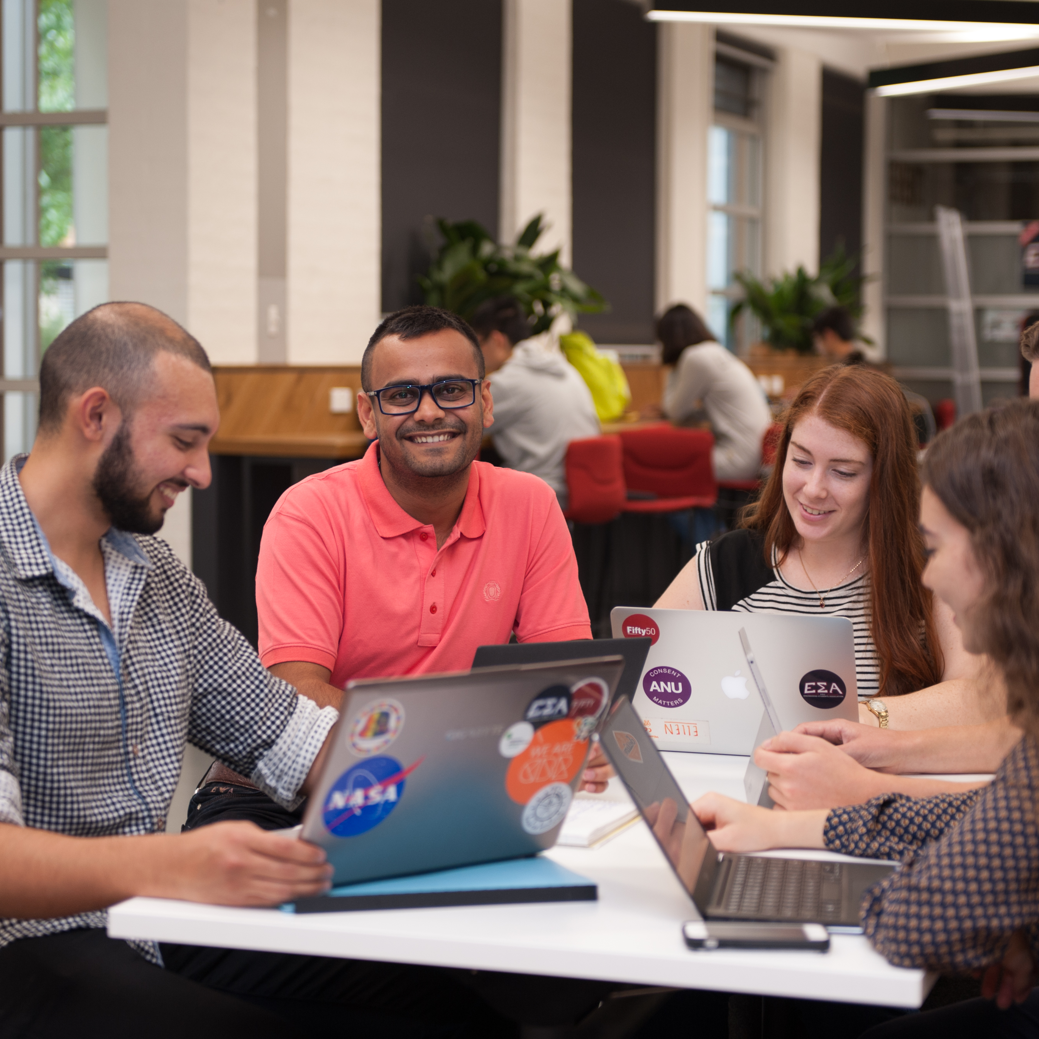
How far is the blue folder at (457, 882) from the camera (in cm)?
148.7
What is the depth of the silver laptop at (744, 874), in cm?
154.3
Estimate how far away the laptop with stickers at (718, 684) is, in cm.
203.1
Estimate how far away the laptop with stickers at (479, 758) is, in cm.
143.5
